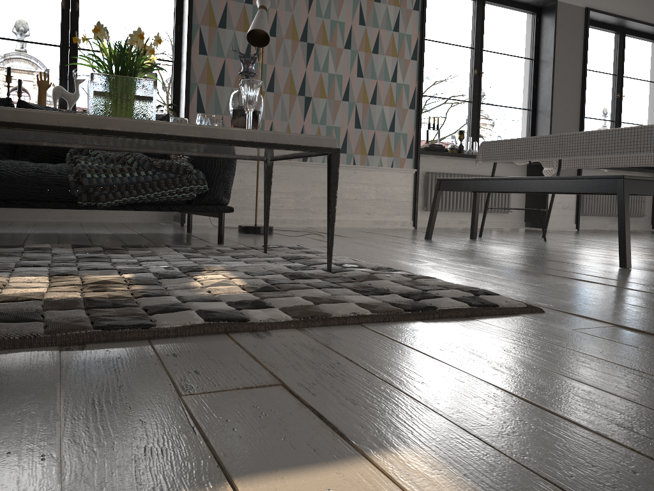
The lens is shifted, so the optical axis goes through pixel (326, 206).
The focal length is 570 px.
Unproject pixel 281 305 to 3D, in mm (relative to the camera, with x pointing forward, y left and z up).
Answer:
(1387, 112, -241)

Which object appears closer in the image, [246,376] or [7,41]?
[246,376]

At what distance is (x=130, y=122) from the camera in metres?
1.72

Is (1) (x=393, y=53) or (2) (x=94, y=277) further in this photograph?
(1) (x=393, y=53)

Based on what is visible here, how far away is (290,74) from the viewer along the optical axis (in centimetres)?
509

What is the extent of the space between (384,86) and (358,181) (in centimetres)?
96

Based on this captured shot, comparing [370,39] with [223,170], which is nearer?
[223,170]

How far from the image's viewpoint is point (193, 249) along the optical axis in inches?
105

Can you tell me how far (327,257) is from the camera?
2033 mm

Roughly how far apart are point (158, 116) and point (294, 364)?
2.96 m

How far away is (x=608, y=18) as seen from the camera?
6.88 metres

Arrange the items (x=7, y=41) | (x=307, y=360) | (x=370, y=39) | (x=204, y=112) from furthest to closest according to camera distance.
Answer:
1. (x=7, y=41)
2. (x=370, y=39)
3. (x=204, y=112)
4. (x=307, y=360)

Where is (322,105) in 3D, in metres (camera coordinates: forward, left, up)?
(5.23, 0.04, 0.93)

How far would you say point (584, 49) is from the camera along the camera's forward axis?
261 inches

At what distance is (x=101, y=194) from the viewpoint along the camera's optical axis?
2.79m

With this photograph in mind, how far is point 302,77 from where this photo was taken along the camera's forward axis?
16.9 feet

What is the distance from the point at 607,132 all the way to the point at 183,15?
3.43 metres

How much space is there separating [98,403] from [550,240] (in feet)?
14.6

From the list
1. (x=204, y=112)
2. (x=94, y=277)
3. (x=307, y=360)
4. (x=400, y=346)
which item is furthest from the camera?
(x=204, y=112)

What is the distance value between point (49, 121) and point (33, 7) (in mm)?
35229

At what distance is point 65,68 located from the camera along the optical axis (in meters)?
4.48

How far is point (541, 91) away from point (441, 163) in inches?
60.8

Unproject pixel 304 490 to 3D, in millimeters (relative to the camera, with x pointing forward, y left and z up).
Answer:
(567, 22, -284)
